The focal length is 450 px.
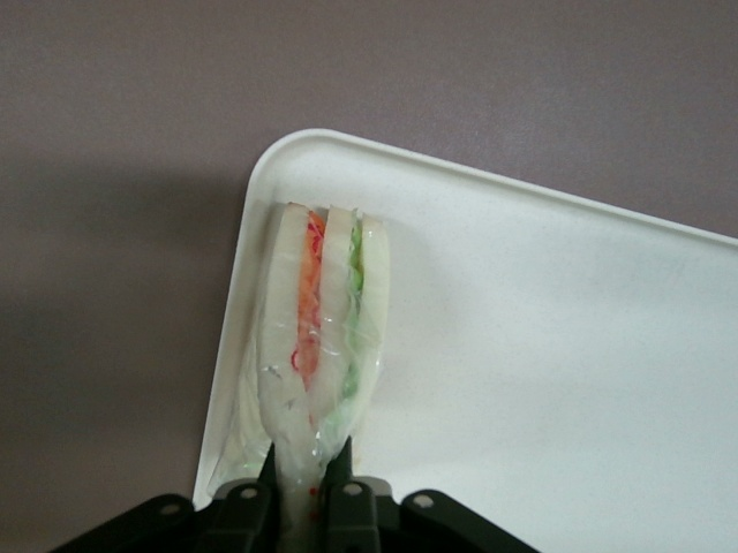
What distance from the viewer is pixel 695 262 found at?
246mm

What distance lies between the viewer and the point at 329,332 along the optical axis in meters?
0.17

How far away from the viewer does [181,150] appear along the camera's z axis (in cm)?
22.1

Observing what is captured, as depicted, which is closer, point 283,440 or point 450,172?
point 283,440

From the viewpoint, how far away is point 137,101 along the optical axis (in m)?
0.21

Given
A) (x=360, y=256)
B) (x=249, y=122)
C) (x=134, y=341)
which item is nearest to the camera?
(x=360, y=256)

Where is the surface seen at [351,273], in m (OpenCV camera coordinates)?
(-0.009, -0.003, 0.184)

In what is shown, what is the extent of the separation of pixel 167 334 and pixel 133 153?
9.5 centimetres

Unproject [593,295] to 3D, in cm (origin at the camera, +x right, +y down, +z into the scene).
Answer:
(12.1, 0.7, 24.3)

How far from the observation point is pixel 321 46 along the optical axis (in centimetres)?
21.2

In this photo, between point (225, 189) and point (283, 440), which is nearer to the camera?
point (283, 440)

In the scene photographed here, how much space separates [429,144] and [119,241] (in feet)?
0.55

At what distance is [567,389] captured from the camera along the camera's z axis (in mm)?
255

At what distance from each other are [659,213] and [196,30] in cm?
25.3

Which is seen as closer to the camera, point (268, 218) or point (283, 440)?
point (283, 440)

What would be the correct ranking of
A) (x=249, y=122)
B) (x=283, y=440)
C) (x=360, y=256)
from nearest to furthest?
(x=283, y=440)
(x=360, y=256)
(x=249, y=122)

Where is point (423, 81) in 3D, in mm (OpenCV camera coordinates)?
(25, -98, 218)

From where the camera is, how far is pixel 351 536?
90mm

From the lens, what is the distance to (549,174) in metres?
0.23

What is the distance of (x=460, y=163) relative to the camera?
0.746 feet

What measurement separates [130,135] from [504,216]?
0.627 ft

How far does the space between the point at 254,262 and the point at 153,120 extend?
8.4cm

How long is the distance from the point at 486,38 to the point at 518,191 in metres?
0.08
